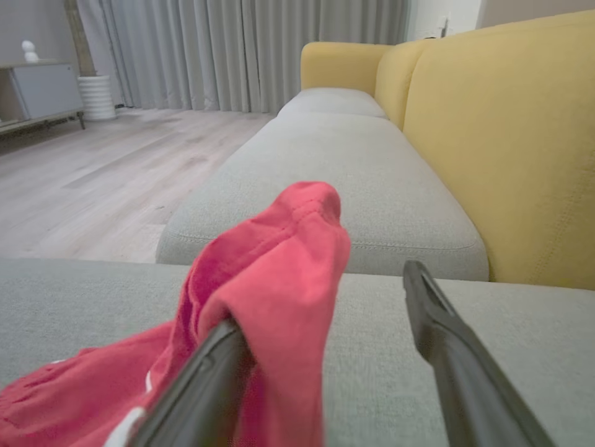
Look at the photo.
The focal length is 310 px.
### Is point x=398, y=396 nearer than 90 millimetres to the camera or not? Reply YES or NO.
NO

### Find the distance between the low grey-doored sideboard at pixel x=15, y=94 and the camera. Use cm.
213.0 centimetres

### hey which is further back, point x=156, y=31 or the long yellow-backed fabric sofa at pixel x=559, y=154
point x=156, y=31

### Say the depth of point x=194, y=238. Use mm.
504 millimetres

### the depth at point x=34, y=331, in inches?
10.4 inches

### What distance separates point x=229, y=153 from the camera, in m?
2.082 metres

